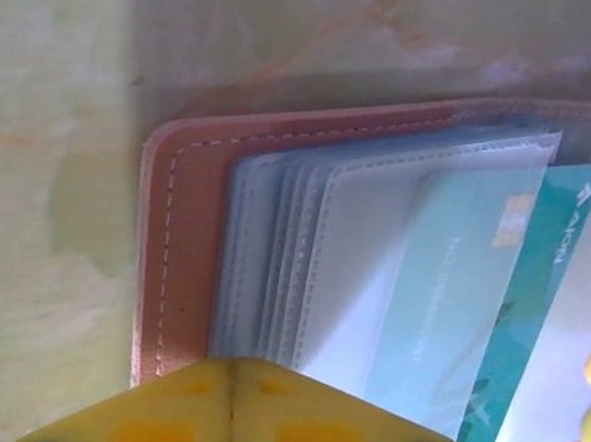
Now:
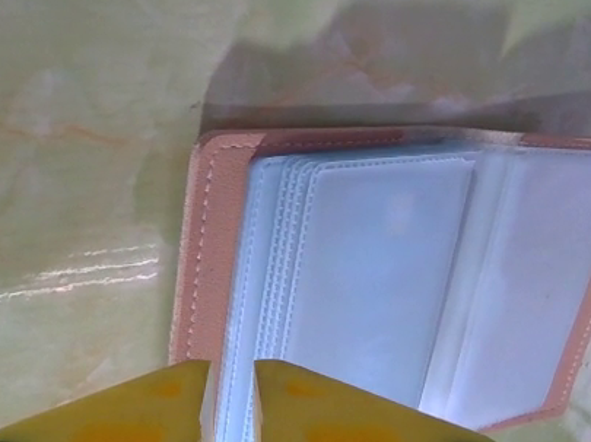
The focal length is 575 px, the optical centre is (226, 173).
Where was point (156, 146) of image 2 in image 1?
[78, 144]
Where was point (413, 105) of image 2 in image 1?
[458, 73]
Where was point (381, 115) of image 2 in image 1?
[414, 88]
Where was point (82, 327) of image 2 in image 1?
out of view
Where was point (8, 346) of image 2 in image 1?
out of view
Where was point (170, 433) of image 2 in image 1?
on the gripper
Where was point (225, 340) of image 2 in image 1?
hidden
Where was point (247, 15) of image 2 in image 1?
out of view
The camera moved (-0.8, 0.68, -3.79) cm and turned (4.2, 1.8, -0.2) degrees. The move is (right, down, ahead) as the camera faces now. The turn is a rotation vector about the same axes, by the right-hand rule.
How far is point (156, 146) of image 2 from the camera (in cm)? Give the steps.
In image 1: (78, 144)
Lens distortion: small
Without the rotation = (78, 144) rotated by (-4.2, -1.8, 0.2) degrees = (59, 186)
Parallax in x = 59 − 156 = -97 px
Pixels from centre = 59 − 226 = -167 px
Depth = (focal length × move right − pixels from centre × move ahead) ÷ parallax = (575 × (-0.8) − (-167) × (-3.79)) ÷ (-97) = (-460 − 632.93) ÷ (-97) = -1092.93 ÷ (-97) = 11.3 cm
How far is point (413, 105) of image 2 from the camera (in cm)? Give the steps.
In image 1: (458, 73)
Lens distortion: small
Without the rotation = (458, 73) rotated by (-4.2, -1.8, 0.2) degrees = (435, 118)
Parallax in x = 435 − 413 = 22 px
Pixels from centre = 435 − 226 = 209 px
Depth = (focal length × move right − pixels from centre × move ahead) ÷ parallax = (575 × (-0.8) − 209 × (-3.79)) ÷ 22 = (-460 − (-792.11)) ÷ 22 = 332.11 ÷ 22 = 15.1 cm
